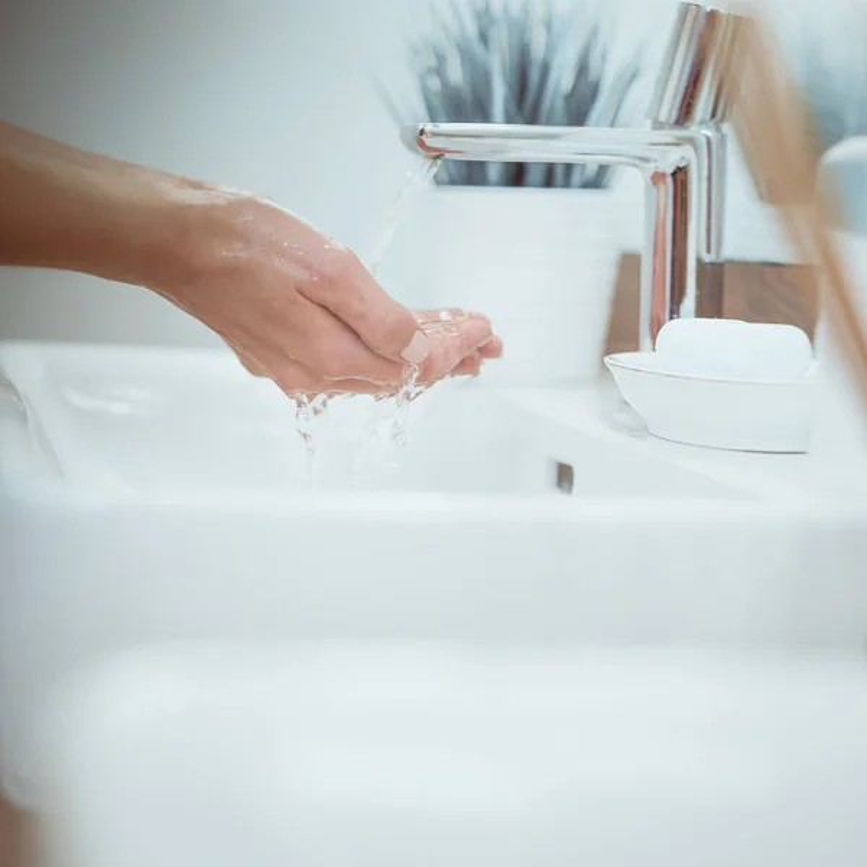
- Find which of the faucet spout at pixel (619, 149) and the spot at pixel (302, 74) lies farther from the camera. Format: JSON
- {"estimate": "spot at pixel (302, 74)"}
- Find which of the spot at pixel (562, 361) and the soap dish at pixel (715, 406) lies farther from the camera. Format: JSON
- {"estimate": "spot at pixel (562, 361)"}
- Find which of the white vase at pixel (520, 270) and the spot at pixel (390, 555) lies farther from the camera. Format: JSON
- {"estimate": "white vase at pixel (520, 270)"}
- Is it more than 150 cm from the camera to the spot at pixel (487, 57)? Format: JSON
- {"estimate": false}
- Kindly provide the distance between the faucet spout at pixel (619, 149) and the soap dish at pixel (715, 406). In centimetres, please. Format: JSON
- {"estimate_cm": 17.5}
